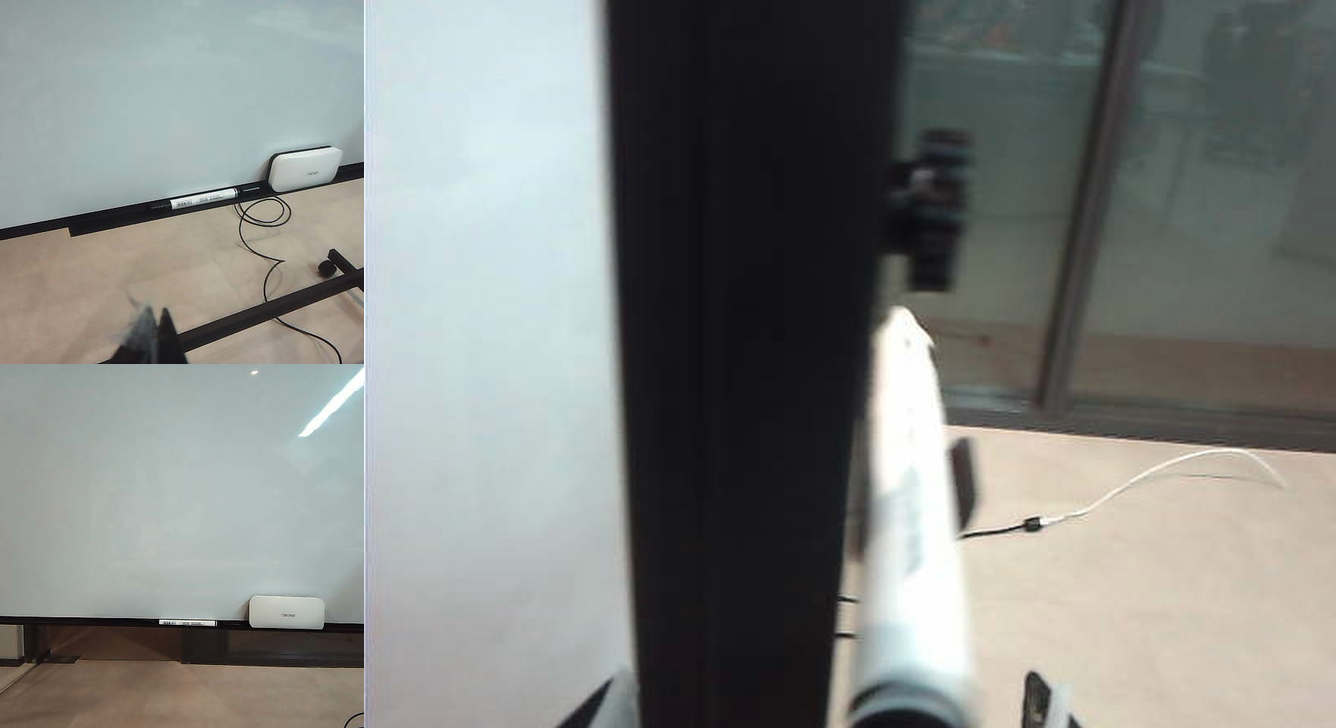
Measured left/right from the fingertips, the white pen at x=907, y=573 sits 1.0 cm to the right.
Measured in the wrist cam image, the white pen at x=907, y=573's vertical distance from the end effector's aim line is 0.7 cm up.
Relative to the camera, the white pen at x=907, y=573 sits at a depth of 10.2 cm.
